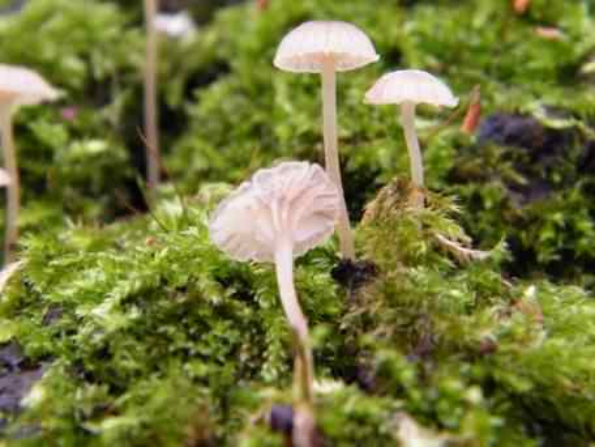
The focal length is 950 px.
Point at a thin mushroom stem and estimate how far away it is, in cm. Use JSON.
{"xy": [334, 156], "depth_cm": 10.1}
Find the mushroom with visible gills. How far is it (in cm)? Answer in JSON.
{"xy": [279, 235], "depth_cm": 9.4}
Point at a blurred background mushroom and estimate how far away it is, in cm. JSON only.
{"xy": [326, 63], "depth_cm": 10.1}
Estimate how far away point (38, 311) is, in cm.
10.1
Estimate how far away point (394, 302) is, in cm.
9.3
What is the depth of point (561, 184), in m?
0.126
